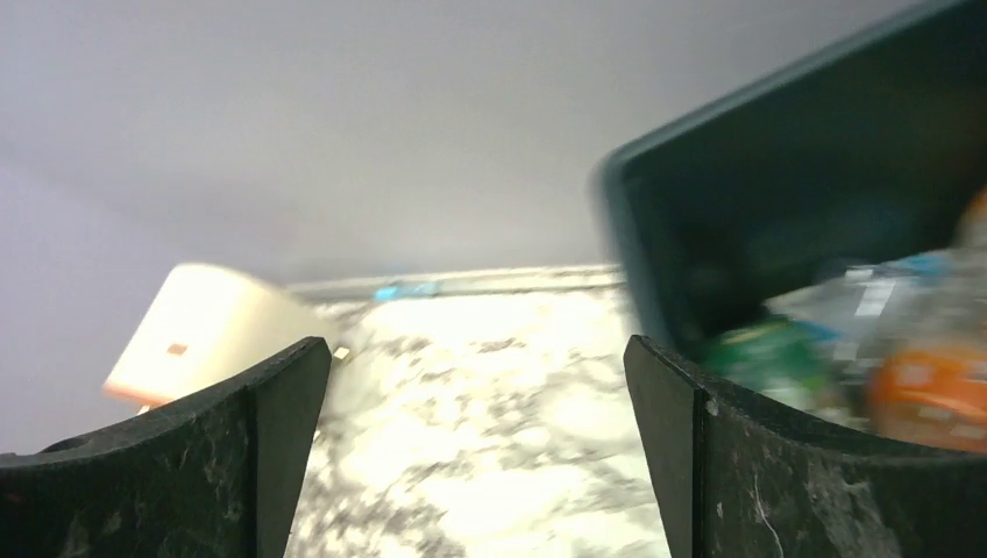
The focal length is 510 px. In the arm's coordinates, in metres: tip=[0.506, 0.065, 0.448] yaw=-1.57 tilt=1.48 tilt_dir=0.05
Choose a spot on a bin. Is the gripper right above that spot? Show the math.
Bin: pixel (792, 162)
Spot straight below the gripper: (699, 525)
Offset right in the picture ≈ 0.127 m
Offset up in the picture ≈ 0.142 m
Picture right, in the arm's axes = (cos(yaw), sin(yaw)) = (cos(-1.57), sin(-1.57)) = (0.001, -1.000)
Picture up, in the arm's axes = (-sin(yaw), cos(yaw)) = (1.000, 0.001)
Move = offset right × picture right + offset up × picture up = 0.127 × (0.001, -1.000) + 0.142 × (1.000, 0.001) = (0.142, -0.127) m
New position = tip + move = (0.506, 0.065) + (0.142, -0.127) = (0.648, -0.062) m
Distance to move = √(0.142² + (-0.127)²) = 0.191 m
Lined up (within 0.02 m)? 0.191 ≥ 0.02, so no
